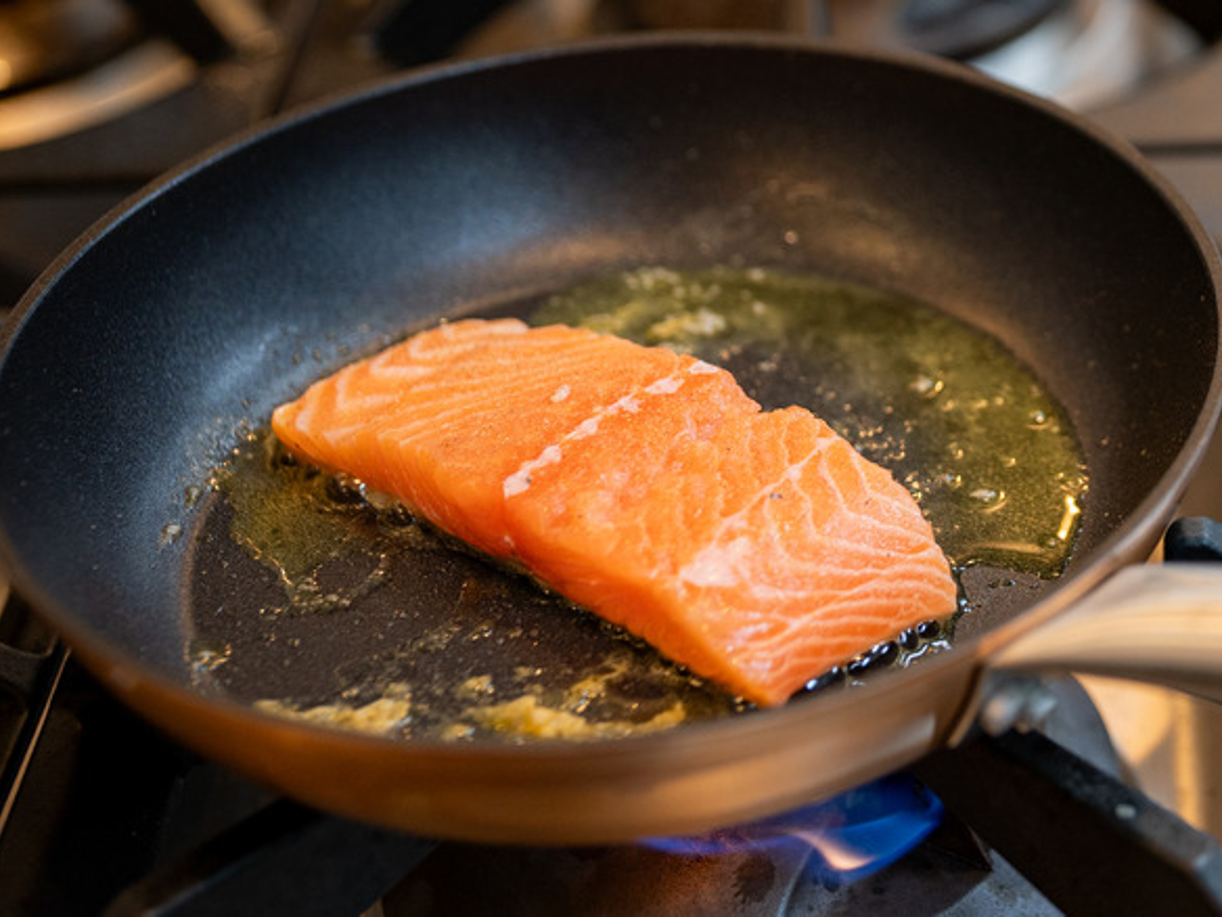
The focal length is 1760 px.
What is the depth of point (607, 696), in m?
0.339
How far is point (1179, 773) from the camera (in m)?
0.368
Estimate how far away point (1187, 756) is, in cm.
37.0
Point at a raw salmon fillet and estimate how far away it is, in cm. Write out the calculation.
Location: (637, 497)
Edge pixels: (329, 377), (951, 610)
Size in the image = sqrt((951 - 329)**2 + (610 - 377)**2) = 664 px
Physical size ~ 13.5 cm
Depth = focal length * physical size / size in the image = 1760 * 13.5 / 664 = 35.8 cm
